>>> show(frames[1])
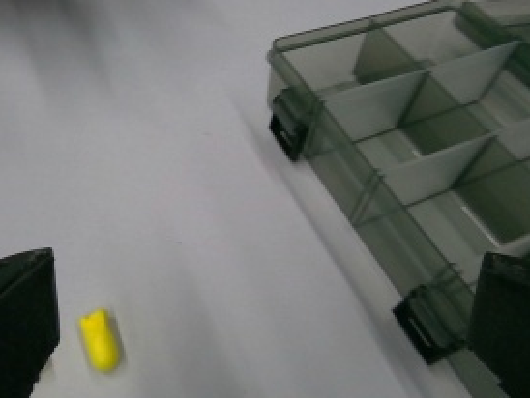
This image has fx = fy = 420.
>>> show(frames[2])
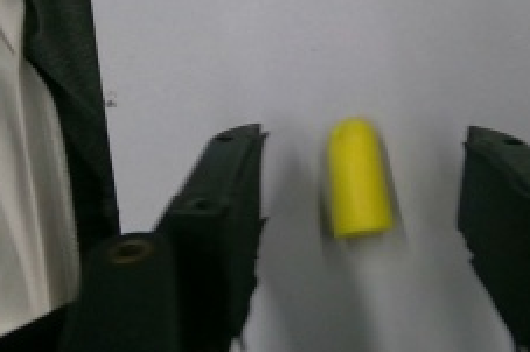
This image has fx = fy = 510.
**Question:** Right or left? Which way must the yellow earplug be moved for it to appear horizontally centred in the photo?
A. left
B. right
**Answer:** A

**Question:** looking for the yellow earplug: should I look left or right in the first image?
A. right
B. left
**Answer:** B

